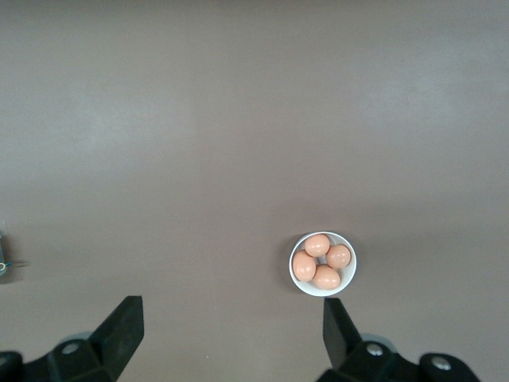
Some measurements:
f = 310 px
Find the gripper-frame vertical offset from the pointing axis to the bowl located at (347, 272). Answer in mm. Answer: 123 mm down
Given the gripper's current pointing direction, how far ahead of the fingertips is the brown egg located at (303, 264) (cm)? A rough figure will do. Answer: 36 cm
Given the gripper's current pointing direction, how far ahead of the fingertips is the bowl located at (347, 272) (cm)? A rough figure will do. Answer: 36 cm
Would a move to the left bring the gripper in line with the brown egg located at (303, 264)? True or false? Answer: False
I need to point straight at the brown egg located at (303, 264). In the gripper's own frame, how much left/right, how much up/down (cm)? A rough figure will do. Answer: 10 cm to the right / 11 cm down
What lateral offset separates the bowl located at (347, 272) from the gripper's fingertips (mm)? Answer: 173 mm to the right
